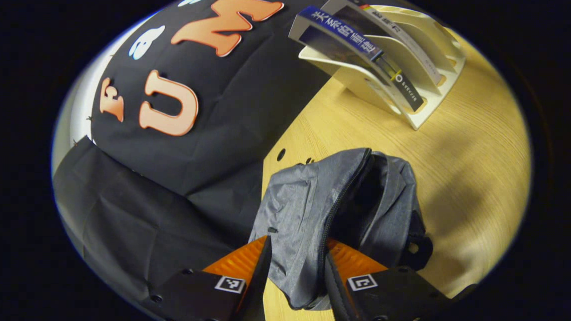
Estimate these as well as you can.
Of the point at x=189, y=222 and the point at x=238, y=284, the one with the larger depth is the point at x=189, y=222.
The camera sees the point at x=212, y=119 at a depth of 610 mm.
In camera coordinates, the point at x=347, y=270 has a depth of 72 mm.
In this photo, of the point at x=368, y=69 and the point at x=190, y=151, the more distant one is the point at x=190, y=151.
